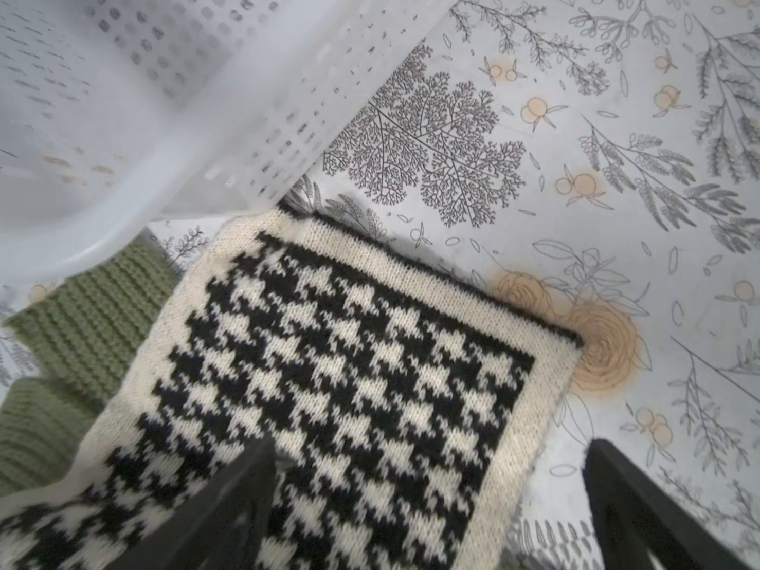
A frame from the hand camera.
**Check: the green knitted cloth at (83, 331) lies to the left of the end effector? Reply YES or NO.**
YES

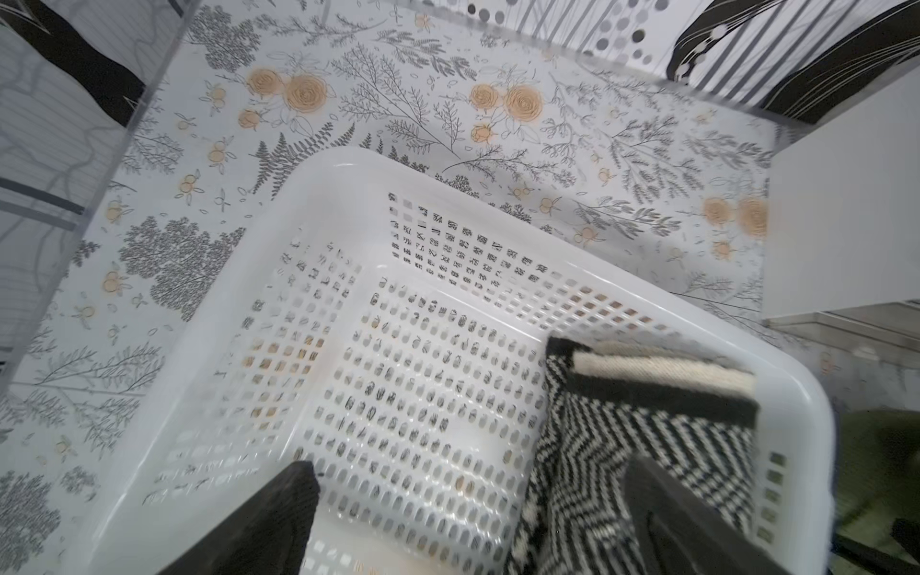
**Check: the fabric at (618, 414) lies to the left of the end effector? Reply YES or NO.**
NO

